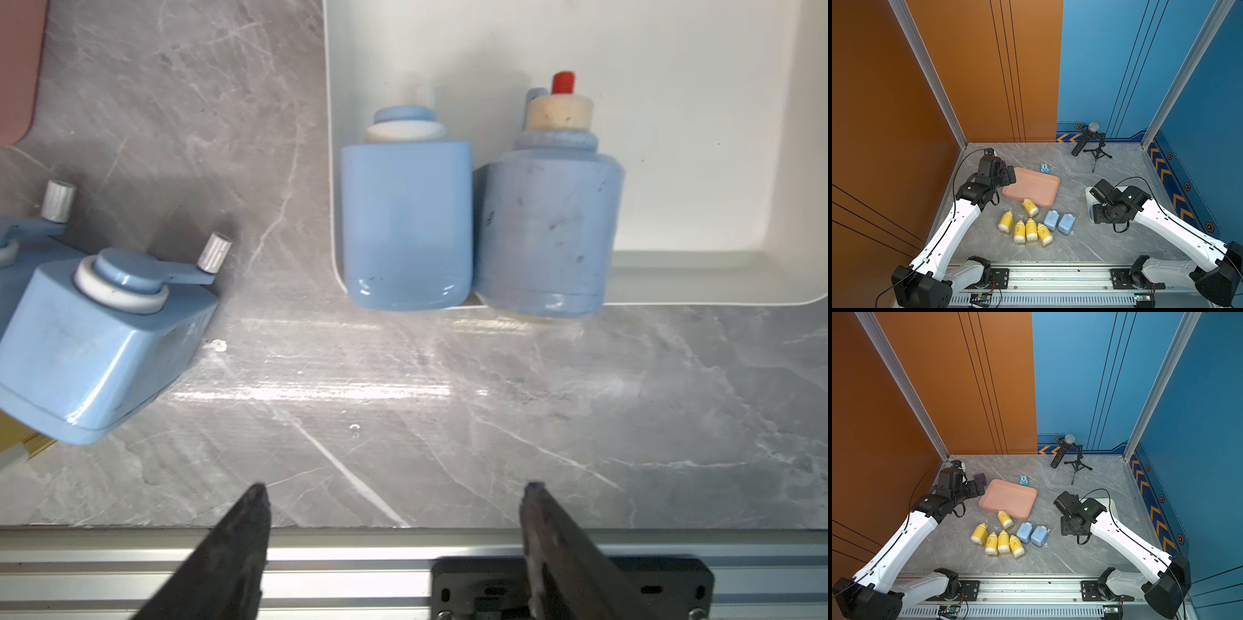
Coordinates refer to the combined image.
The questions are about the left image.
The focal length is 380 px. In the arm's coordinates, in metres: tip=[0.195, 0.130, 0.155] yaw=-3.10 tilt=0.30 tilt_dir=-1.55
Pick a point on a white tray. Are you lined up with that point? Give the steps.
White tray: pixel (683, 107)
Spot straight below the gripper: (398, 336)
Error right in the picture ≈ 0.165 m
Error up in the picture ≈ 0.128 m
Picture right, in the arm's axes = (cos(yaw), sin(yaw)) = (cos(-3.10), sin(-3.10)) = (-0.999, -0.042)
Picture up, in the arm's axes = (-sin(yaw), cos(yaw)) = (0.042, -0.999)
Move = error right × picture right + error up × picture up = 0.165 × (-0.999, -0.042) + 0.128 × (0.042, -0.999) = (-0.159, -0.135) m
New position = tip + move = (0.195, 0.130) + (-0.159, -0.135) = (0.036, -0.005) m
Length of the move = √((-0.159)² + (-0.135)²) = 0.209 m
Lined up (within 0.02 m)? 0.209 ≥ 0.02, so no
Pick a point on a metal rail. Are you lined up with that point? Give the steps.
Metal rail: pixel (337, 554)
Spot straight below the gripper: (398, 336)
Error right in the picture ≈ -0.042 m
Error up in the picture ≈ -0.151 m
Picture right, in the arm's axes = (cos(yaw), sin(yaw)) = (cos(-3.10), sin(-3.10)) = (-0.999, -0.042)
Picture up, in the arm's axes = (-sin(yaw), cos(yaw)) = (0.042, -0.999)
Move = error right × picture right + error up × picture up = -0.042 × (-0.999, -0.042) + (-0.151) × (0.042, -0.999) = (0.036, 0.153) m
New position = tip + move = (0.195, 0.130) + (0.036, 0.153) = (0.231, 0.283) m
Length of the move = √(0.036² + 0.153²) = 0.157 m
Lined up (within 0.02 m)? 0.157 ≥ 0.02, so no
